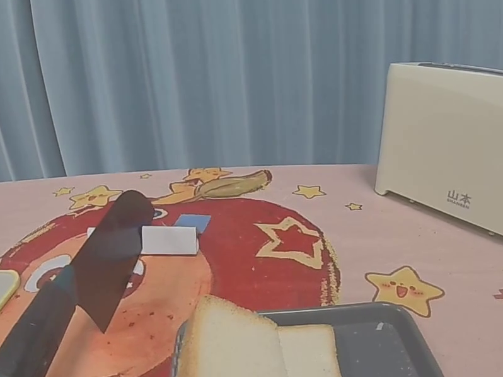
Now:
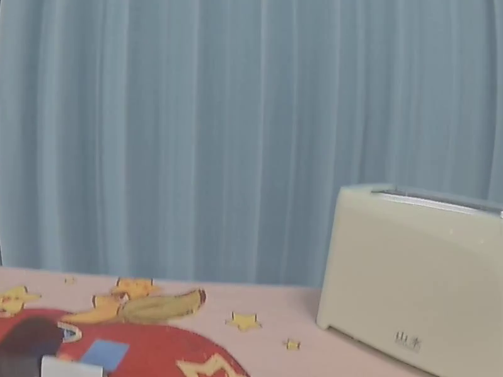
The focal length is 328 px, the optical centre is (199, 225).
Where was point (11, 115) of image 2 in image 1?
[55, 43]
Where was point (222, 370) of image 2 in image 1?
[295, 226]
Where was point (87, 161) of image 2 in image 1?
[138, 75]
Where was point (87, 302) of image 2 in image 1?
[166, 190]
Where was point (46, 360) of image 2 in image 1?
[146, 228]
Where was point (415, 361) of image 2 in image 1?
[465, 217]
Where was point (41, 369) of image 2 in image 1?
[142, 236]
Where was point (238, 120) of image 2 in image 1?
[283, 15]
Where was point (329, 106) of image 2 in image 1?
out of view
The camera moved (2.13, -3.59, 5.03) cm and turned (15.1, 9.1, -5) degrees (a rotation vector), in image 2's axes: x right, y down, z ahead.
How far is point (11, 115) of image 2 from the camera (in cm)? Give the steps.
Match in image 1: (55, 43)
Lens distortion: too large to triangulate
Depth by eye ≈ 89.9 cm
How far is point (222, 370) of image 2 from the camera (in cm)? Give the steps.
Match in image 1: (295, 226)
Lens distortion: too large to triangulate
Depth by eye ≈ 28.5 cm
